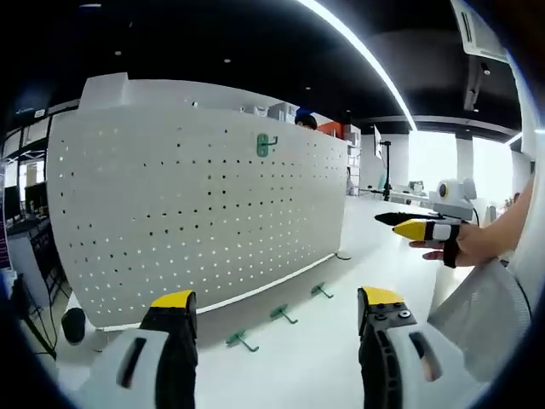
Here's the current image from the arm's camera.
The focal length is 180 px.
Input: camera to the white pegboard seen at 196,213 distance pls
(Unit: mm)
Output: 267 mm
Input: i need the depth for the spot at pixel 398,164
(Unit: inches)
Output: 170 in
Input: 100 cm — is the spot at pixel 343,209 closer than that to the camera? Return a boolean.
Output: True
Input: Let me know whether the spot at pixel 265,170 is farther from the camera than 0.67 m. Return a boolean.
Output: False
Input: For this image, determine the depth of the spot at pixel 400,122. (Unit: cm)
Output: 389 cm
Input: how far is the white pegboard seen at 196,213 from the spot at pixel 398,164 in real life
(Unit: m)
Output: 5.69 m
